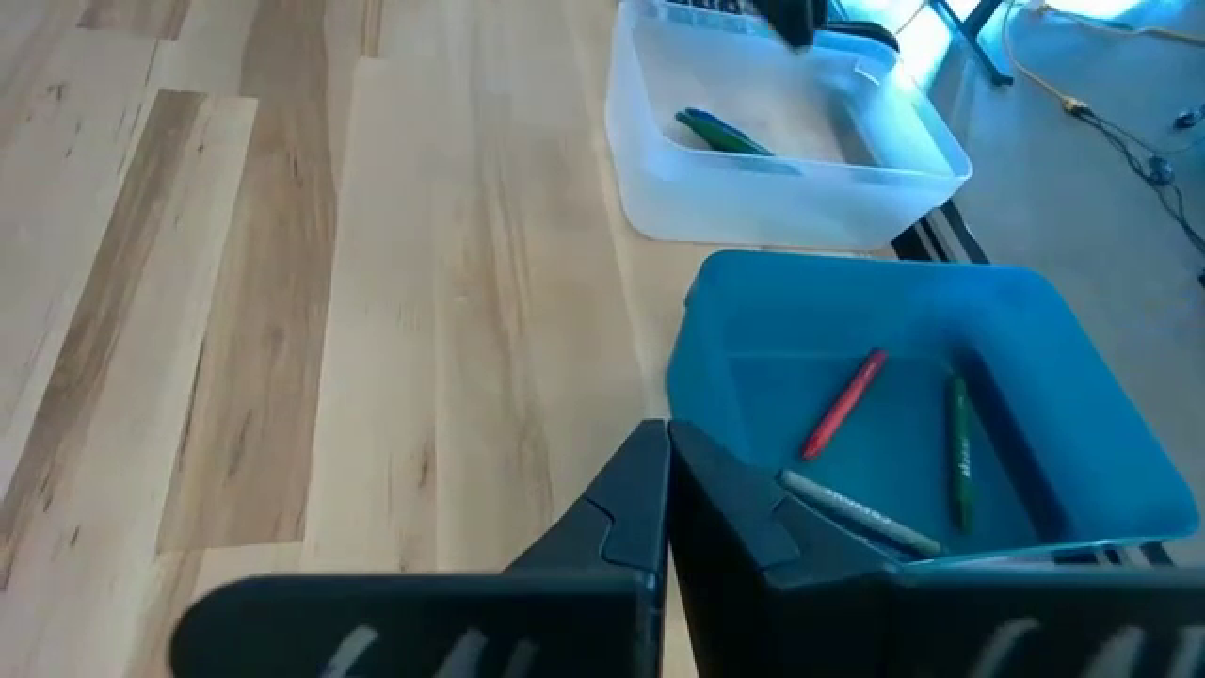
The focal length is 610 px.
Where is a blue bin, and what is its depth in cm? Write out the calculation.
Position in the image: (1081, 486)
Edge pixels: (669, 392), (1143, 422)
Apparent size = sqrt((1143 - 669)^2 + (422 - 392)^2) = 475 px
True size: about 19.6 cm
Depth = focal length * true size / apparent size = 610 * 19.6 / 475 = 25.2 cm
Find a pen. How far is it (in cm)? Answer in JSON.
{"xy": [872, 364], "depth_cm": 30.9}
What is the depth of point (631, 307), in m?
0.303
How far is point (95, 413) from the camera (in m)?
0.213
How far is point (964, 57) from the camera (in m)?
2.664
